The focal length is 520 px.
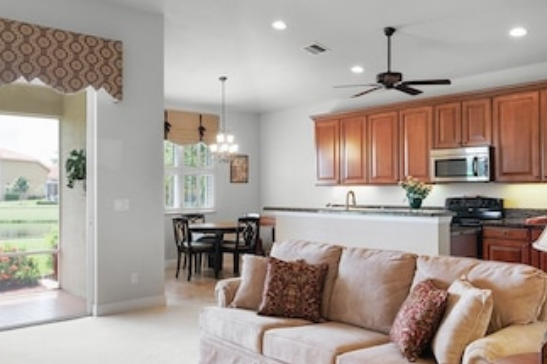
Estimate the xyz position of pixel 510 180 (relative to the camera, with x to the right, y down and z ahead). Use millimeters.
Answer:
(2950, -22, 6746)

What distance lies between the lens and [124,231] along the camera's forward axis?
517 centimetres

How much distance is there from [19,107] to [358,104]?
5.52m

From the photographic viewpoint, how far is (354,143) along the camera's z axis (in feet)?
28.0

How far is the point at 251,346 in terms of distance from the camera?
3.11m

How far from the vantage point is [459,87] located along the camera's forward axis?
772 centimetres

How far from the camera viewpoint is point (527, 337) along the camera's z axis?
7.98 ft

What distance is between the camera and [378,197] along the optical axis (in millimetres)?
8612

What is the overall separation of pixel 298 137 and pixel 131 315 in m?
5.54

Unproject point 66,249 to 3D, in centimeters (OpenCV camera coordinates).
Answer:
(-220, 72, 539)

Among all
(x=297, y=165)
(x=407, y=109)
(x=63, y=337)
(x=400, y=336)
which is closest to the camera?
(x=400, y=336)

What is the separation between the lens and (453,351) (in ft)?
7.77

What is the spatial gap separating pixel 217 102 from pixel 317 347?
23.7 ft

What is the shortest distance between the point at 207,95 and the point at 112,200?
4.21 m

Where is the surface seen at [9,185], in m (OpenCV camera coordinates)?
(-2.52, 0.03, 4.79)

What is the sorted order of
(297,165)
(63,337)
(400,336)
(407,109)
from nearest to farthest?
1. (400,336)
2. (63,337)
3. (407,109)
4. (297,165)

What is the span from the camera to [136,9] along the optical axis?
17.0 feet

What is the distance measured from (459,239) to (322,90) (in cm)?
334

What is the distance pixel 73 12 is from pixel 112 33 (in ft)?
1.35

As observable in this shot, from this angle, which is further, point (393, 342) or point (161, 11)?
point (161, 11)

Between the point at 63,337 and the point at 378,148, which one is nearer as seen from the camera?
the point at 63,337

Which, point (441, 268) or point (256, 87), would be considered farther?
point (256, 87)

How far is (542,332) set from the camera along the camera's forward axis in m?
2.50
